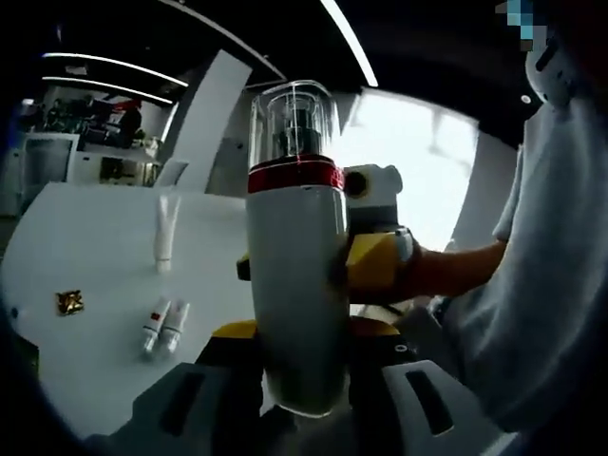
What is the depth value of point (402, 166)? ~2172mm
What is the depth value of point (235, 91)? ~2410mm
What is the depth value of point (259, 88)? ~3042mm
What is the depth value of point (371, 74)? ~1761mm
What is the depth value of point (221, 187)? ~3326mm
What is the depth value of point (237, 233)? ~801mm
